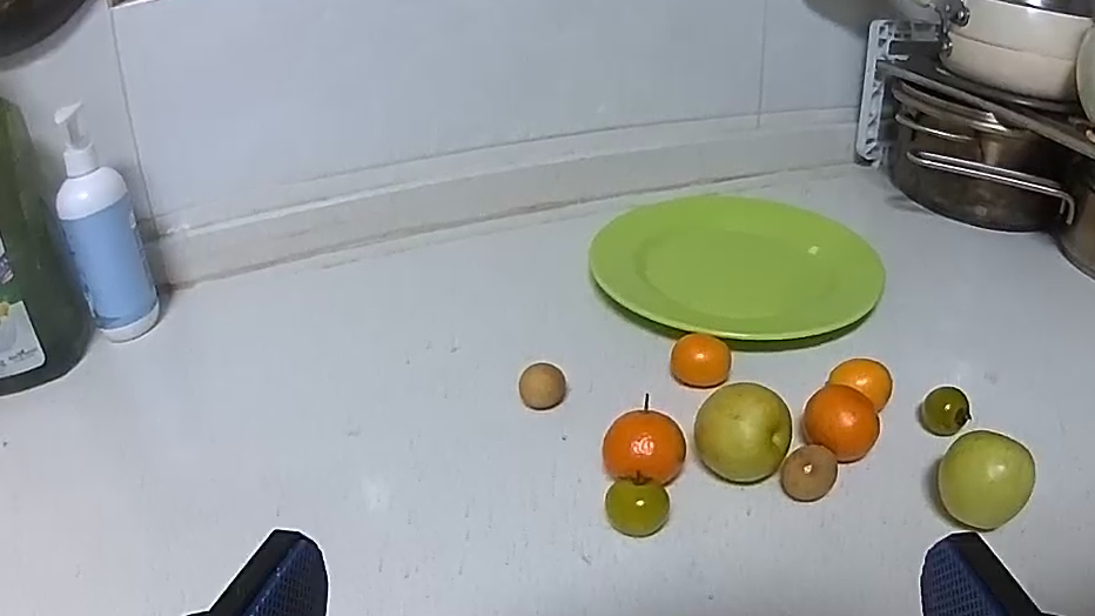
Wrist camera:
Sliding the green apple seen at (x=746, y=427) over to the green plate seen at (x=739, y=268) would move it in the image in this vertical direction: up.
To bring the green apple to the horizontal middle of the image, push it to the left.
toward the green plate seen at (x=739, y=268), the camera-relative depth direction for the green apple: farther
